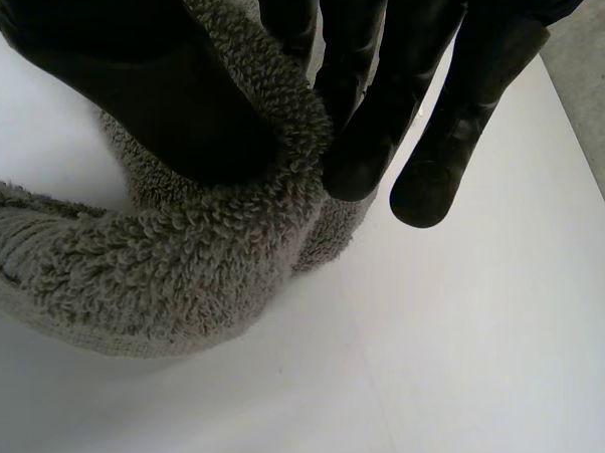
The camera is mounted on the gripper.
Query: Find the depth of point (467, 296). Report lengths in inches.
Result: 11.4 in
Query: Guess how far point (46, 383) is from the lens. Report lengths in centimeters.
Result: 13.0 cm
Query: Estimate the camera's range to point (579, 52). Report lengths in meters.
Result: 0.571 m
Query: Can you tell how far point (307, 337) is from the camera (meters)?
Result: 0.197 m
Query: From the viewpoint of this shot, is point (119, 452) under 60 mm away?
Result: no
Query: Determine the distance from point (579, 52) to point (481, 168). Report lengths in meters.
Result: 0.364 m
